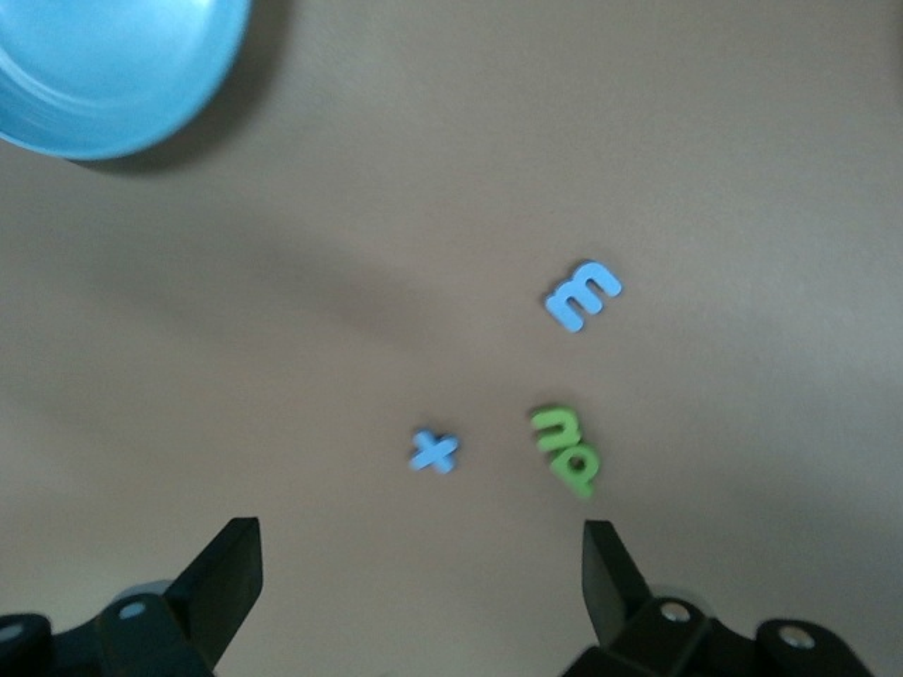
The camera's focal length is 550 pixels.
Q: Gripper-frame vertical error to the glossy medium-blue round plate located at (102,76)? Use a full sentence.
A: Measured in the wrist cam image, the glossy medium-blue round plate's vertical distance from the end effector's aim line is 7.5 in up.
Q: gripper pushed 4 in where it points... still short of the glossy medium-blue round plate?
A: yes
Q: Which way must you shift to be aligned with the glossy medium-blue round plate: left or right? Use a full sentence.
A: In this image, the glossy medium-blue round plate sits on the gripper's left.
